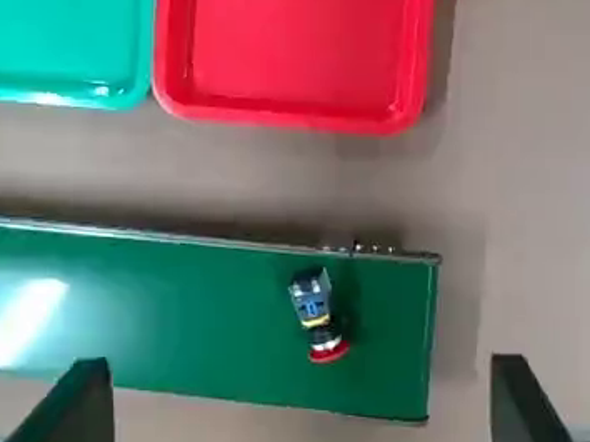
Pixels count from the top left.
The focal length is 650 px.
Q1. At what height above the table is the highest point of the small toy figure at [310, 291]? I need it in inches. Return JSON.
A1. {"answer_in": 3.9}

